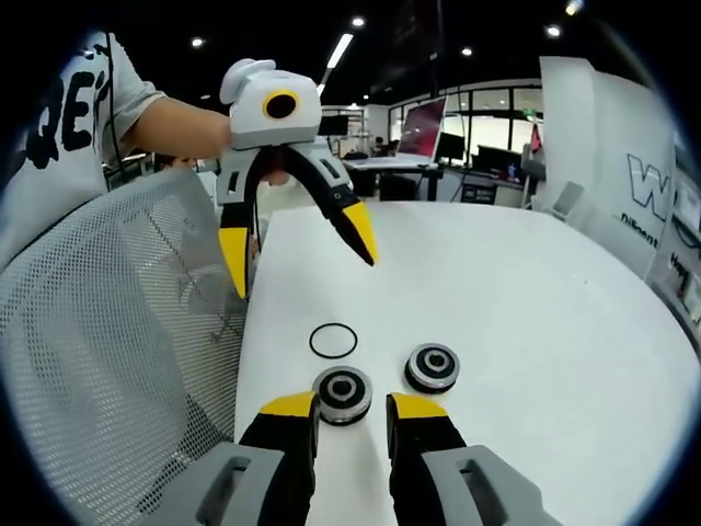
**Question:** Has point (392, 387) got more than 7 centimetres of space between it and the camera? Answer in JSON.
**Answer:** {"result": true}

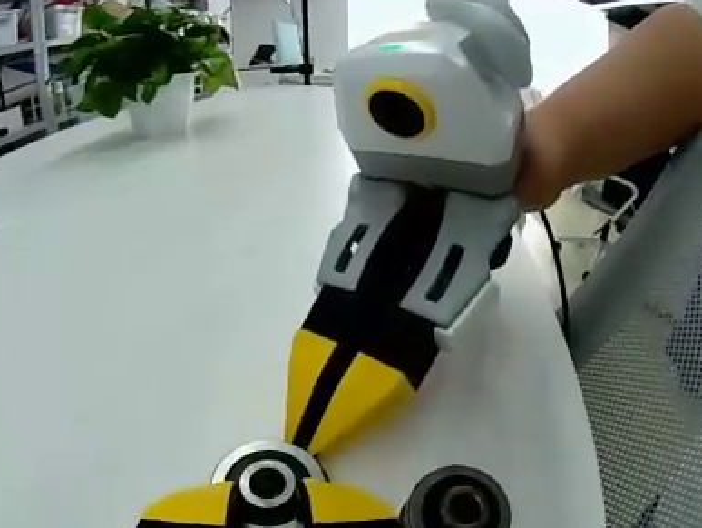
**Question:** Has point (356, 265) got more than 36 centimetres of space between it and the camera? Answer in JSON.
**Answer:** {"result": false}

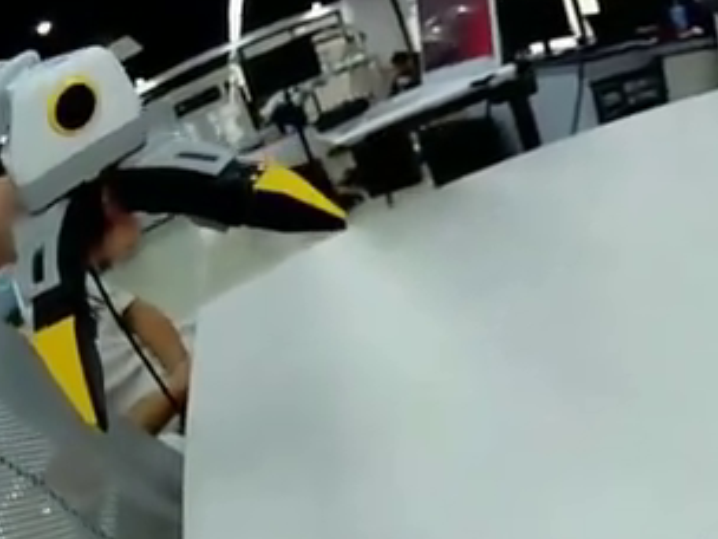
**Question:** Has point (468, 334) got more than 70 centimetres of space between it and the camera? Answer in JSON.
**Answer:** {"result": false}

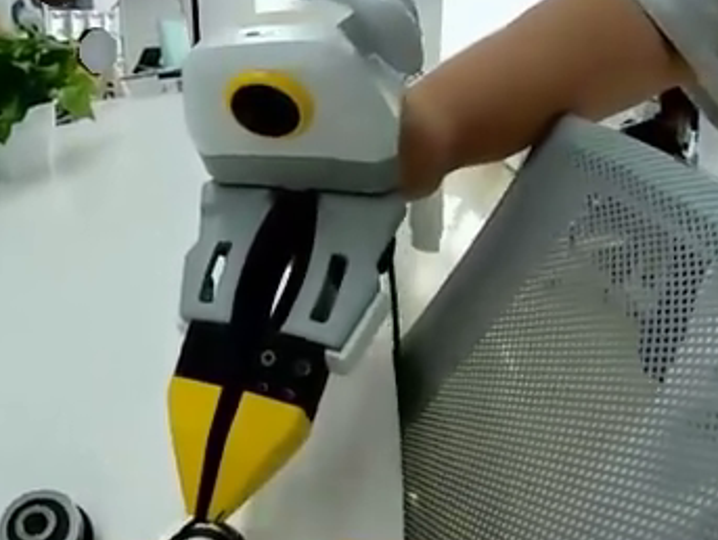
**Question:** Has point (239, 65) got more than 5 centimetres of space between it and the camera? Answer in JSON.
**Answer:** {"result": true}

